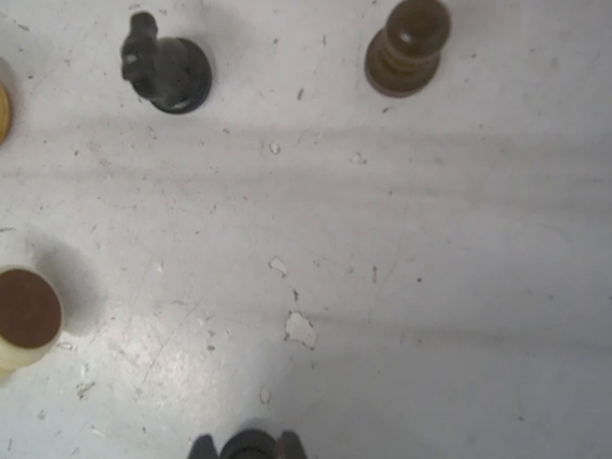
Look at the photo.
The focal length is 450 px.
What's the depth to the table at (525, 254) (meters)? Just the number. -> 0.110
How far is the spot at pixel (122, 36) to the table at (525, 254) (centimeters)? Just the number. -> 11.1
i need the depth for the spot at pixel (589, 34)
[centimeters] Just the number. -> 10.6
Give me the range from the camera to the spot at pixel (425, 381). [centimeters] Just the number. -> 11.3
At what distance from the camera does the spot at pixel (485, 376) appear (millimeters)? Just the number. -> 112
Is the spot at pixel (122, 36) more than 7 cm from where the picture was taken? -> Yep
